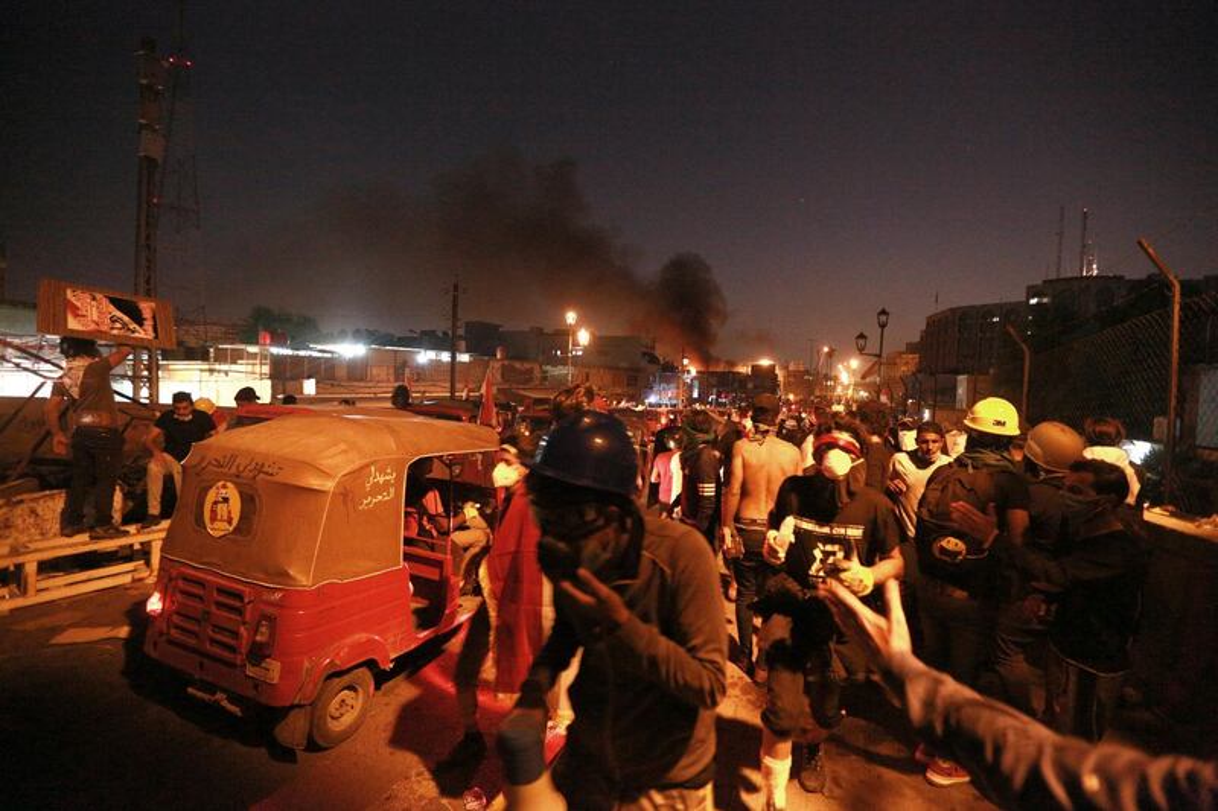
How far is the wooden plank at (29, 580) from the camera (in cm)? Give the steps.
Edges: (29, 561), (29, 595)
Real span ≈ 35.1 cm
Apparent span = 595 − 561 = 34 px
Focal length ≈ 580 px
Depth = focal length × real span / apparent span = 580 × 35.1 / 34 = 598.8 cm
